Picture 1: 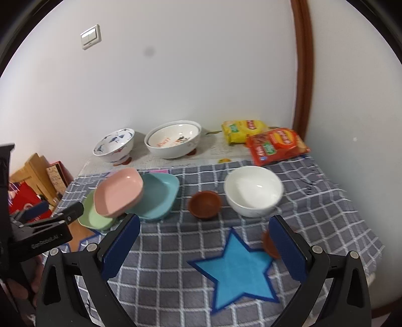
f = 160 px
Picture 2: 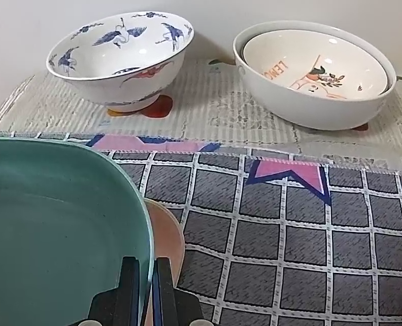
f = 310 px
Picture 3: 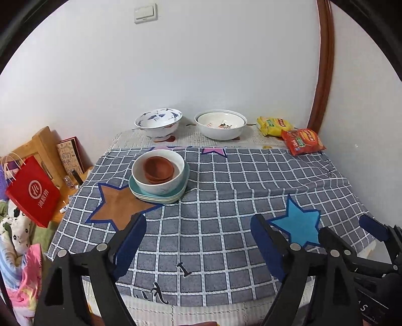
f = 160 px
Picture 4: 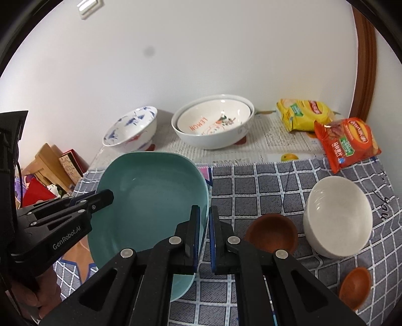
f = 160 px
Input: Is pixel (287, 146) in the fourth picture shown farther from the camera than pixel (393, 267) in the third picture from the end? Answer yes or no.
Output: yes
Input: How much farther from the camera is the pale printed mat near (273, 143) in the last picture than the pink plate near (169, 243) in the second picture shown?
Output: 10.9 cm
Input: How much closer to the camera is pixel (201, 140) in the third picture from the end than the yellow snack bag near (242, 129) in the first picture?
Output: 18.9 cm
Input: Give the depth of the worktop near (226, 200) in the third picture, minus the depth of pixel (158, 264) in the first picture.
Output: 9.2 cm
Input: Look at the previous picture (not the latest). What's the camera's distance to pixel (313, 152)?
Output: 50.0 cm
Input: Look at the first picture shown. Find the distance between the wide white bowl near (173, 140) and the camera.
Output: 56.8 cm
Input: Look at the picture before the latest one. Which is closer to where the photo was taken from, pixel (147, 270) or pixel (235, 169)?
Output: pixel (147, 270)
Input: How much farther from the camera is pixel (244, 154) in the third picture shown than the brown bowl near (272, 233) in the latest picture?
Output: 28.8 cm
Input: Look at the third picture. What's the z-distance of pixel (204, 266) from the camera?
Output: 24.3 cm
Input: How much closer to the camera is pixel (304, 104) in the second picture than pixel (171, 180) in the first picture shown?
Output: 11.7 cm
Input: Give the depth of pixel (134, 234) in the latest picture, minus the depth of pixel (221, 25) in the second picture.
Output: -27.6 cm
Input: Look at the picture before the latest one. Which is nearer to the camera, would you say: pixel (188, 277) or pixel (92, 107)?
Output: pixel (188, 277)
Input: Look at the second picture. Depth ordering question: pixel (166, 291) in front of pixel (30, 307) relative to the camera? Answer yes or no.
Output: yes
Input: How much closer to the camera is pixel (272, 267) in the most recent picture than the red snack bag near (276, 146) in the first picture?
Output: 35.1 cm
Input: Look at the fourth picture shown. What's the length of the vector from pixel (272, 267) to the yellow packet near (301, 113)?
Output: 36.5 cm
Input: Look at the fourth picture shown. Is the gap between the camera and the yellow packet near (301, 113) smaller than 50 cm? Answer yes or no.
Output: yes
